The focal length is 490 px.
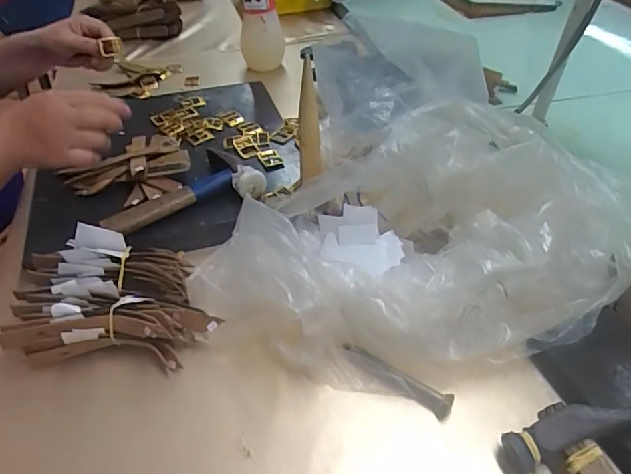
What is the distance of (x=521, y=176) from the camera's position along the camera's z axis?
0.40 metres

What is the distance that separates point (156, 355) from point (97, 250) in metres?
0.11

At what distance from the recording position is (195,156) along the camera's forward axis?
1.905 ft

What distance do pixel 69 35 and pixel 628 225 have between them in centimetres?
69.6

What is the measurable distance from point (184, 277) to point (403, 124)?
0.24 m

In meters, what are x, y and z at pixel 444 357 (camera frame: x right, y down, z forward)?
(0.099, 0.092, 0.372)

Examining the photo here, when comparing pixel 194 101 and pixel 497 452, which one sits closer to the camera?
pixel 497 452

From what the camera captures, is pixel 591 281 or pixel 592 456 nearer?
pixel 592 456

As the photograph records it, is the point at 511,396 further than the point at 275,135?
No

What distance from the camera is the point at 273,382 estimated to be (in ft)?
1.28

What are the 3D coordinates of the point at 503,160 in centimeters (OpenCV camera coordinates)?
(15.6, -6.3, 40.3)

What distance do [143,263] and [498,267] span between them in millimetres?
303

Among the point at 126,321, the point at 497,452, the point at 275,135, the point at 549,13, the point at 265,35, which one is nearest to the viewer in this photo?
the point at 497,452

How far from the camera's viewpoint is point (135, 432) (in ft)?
1.20

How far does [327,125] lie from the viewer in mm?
528

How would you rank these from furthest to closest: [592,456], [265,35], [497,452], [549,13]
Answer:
[549,13], [265,35], [497,452], [592,456]

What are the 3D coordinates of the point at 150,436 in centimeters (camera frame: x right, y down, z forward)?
(-12.1, 14.6, 36.2)

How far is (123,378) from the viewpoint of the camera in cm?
39.9

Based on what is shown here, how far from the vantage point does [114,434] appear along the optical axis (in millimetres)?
365

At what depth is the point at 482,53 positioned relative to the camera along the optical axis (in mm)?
934

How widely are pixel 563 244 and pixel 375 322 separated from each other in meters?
0.16

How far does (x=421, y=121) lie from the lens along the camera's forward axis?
431mm

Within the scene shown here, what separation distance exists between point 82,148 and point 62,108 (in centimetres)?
4.1
